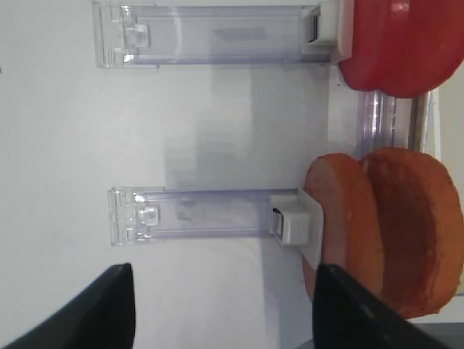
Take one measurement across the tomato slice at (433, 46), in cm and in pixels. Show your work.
True size ~ 2.8 cm
Edge pixels: (406, 35), (463, 58)
Size in the image = sqrt((463 - 406)**2 + (58 - 35)**2) = 61 px
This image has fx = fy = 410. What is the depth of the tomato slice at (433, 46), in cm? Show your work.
Depth = focal length * true size / size in the image = 410 * 2.8 / 61 = 18.8 cm
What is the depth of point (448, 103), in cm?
27.5
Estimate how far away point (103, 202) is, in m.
0.277
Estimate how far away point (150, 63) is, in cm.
26.1
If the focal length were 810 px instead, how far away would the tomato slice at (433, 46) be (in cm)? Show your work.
Depth = focal length * true size / size in the image = 810 * 2.8 / 61 = 37.2 cm
